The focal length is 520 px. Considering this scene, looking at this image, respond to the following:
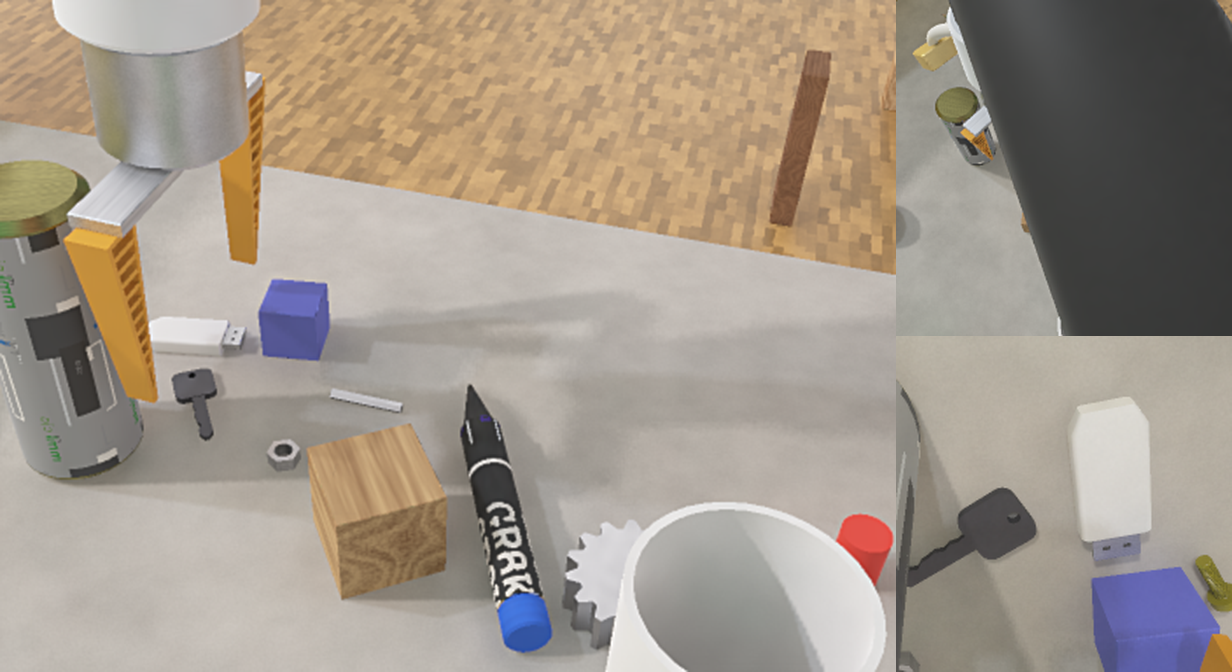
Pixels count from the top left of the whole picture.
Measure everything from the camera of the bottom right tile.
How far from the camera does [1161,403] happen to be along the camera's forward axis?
0.153 m

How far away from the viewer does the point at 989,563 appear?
16.9cm

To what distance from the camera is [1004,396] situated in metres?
0.142

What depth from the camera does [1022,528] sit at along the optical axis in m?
0.161

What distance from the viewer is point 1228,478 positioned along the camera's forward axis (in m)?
0.170

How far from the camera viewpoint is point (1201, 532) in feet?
0.585

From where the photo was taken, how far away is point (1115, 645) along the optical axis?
0.516 ft

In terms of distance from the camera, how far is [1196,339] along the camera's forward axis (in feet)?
0.478

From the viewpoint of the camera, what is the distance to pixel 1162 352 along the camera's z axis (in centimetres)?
14.5
